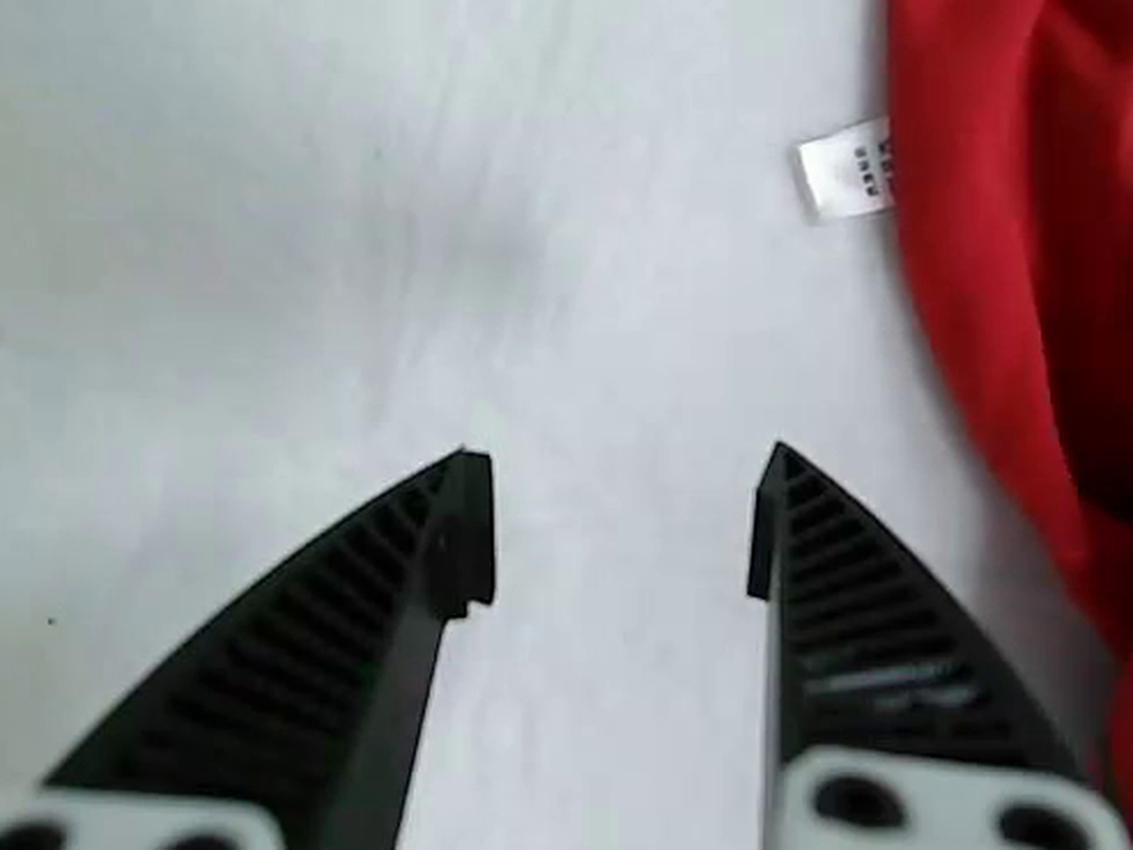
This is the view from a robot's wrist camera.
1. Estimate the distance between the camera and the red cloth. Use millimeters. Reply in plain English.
About 180 millimetres from the camera.
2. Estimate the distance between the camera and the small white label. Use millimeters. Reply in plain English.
About 185 millimetres from the camera.
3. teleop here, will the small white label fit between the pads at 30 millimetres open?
Yes
